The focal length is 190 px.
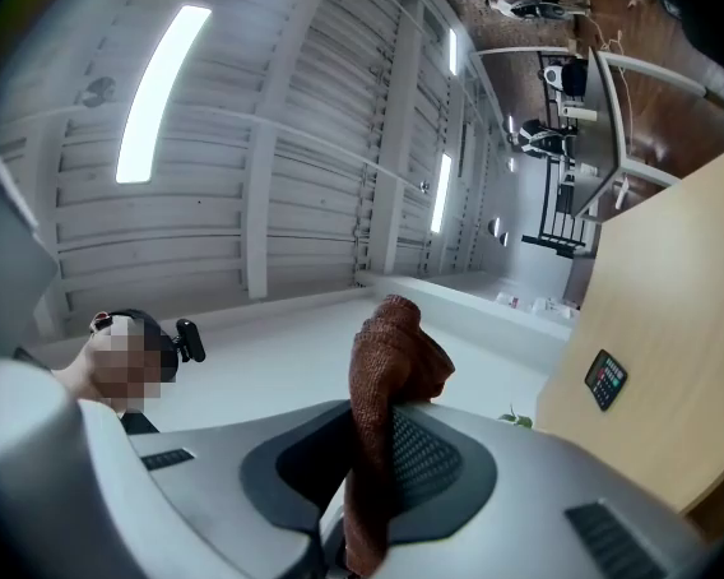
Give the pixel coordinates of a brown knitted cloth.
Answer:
[384,381]

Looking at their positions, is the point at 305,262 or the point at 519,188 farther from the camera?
the point at 519,188

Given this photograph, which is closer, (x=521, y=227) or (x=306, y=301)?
(x=306, y=301)

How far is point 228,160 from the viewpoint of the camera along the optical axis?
50.21 inches

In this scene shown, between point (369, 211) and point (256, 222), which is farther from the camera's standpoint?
point (369, 211)

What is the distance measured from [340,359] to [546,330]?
161.3 centimetres

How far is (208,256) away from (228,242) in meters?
0.212

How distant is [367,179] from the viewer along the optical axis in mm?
2338

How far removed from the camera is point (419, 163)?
9.734 feet

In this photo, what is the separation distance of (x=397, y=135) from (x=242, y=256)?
7.719 ft

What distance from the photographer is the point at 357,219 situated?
242.2 centimetres

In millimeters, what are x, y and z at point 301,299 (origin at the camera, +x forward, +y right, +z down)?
(1692, -546, 84)

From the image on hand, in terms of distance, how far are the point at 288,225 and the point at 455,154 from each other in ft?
12.186

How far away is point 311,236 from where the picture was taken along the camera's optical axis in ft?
6.749

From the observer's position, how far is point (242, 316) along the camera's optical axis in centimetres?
134.7

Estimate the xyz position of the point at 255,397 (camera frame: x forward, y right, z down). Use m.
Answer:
(0.735, -0.485, 0.478)

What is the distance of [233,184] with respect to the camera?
4.507ft

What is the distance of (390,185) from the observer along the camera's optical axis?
2264 mm
